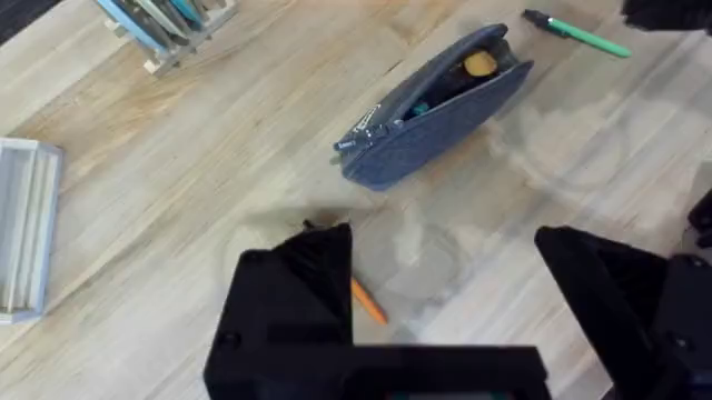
Prompt: The surface at <224, 279> is how far from the surface at <213, 256>? Round it. Say it as you would aloud.
Response: three centimetres

Prompt: Please compute the straight-line distance between the surface at <711, 160> and the surface at <494, 243>. Round it. Say it as you would aloud.
Response: thirty centimetres

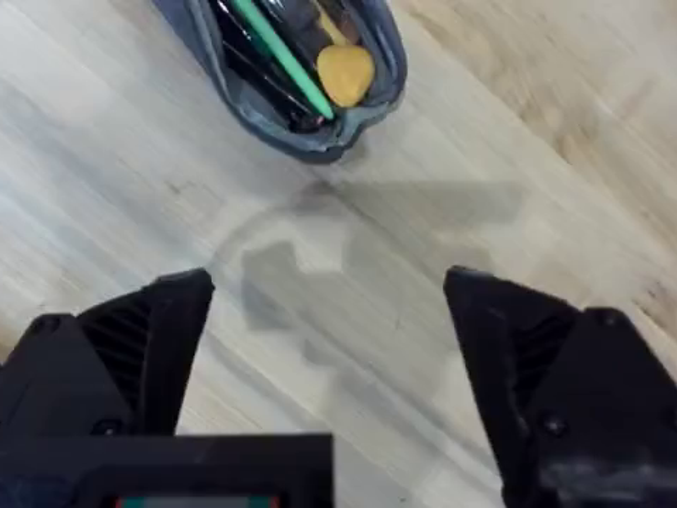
Prompt: The surface at <557, 270> is how far from the surface at <229, 130>? Round it. Say it as you would aloud.
Response: twenty-eight centimetres

Prompt: Please compute the straight-line distance between the surface at <66, 168> and the surface at <608, 233>. Round it. Say it as you would aloud.
Response: forty-two centimetres

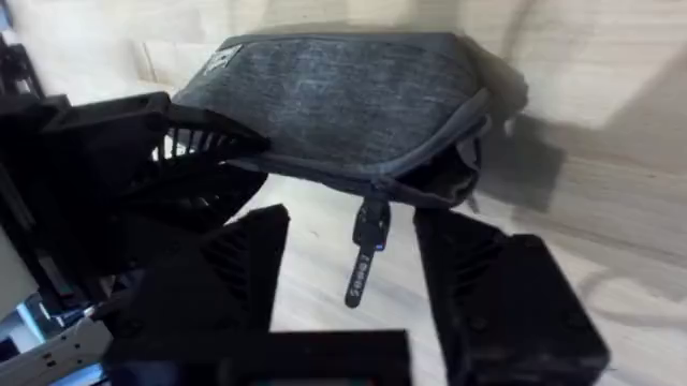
Prompt: The surface at <568, 242> is how far from the surface at <287, 71>? Round it. Say it as you would aloud.
Response: nineteen centimetres

Prompt: Please compute the straight-line distance between the surface at <498, 55> and the surface at <101, 158>. Round it. Say it as you would aloud.
Response: twenty centimetres

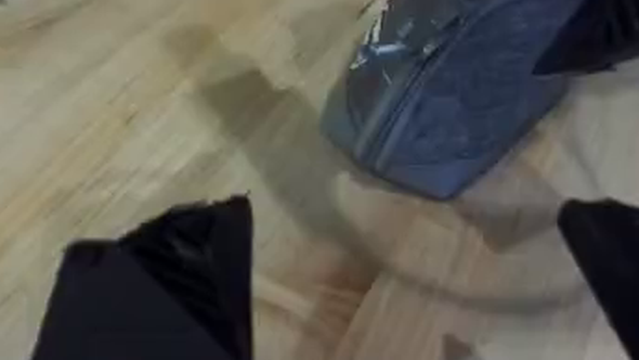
Prompt: The surface at <350, 141> is how far from the surface at <456, 8>? Round it. Say it as you would aloud.
Response: eight centimetres

Prompt: Please compute the straight-line distance between the surface at <292, 23> and the surface at <392, 359>. Round it. Say it as you would aloud.
Response: twenty-two centimetres

